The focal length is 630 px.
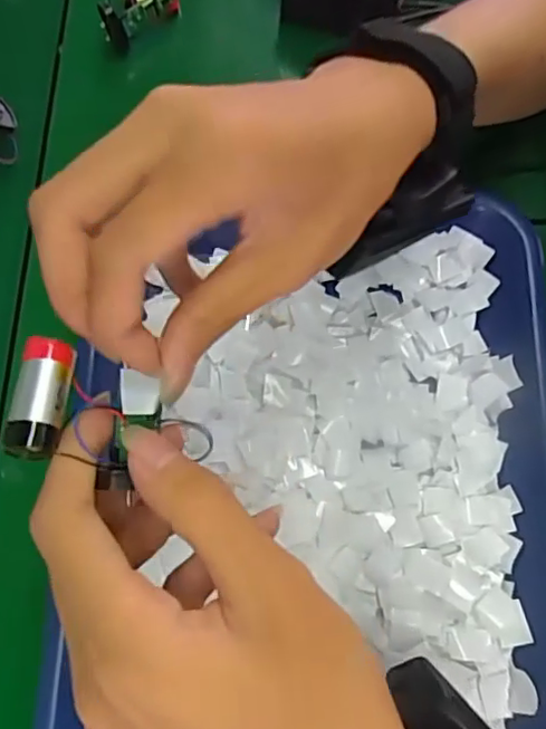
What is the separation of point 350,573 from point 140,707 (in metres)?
0.20

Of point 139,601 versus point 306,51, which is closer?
point 139,601

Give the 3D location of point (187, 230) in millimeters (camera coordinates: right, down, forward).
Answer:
(-25, -38, 176)

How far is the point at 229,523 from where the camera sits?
177 millimetres

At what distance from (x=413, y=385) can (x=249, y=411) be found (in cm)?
9.5

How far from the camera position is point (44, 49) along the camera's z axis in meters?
0.52

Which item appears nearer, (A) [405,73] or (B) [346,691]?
(B) [346,691]

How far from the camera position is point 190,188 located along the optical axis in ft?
0.56

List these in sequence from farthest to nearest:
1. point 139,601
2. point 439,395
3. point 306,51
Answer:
point 306,51 → point 439,395 → point 139,601

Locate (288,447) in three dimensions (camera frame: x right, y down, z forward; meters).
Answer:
(0.008, 0.045, 0.346)

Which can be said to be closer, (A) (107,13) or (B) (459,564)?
(B) (459,564)

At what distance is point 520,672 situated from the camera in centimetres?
31.9

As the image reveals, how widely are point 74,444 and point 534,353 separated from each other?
0.850 feet

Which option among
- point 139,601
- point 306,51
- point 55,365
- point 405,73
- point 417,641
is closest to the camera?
point 139,601

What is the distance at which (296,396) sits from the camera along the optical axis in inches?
13.86

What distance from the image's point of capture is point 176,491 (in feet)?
0.58

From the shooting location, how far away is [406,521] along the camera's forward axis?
0.34 m

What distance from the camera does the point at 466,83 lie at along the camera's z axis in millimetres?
231

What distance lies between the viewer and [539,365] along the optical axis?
0.34 metres

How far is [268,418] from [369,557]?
8.9 centimetres

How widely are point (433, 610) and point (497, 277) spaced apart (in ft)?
0.61

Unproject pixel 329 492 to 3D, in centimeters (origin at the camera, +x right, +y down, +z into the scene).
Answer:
(3.0, 6.8, 34.2)

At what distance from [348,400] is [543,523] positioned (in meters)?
0.11
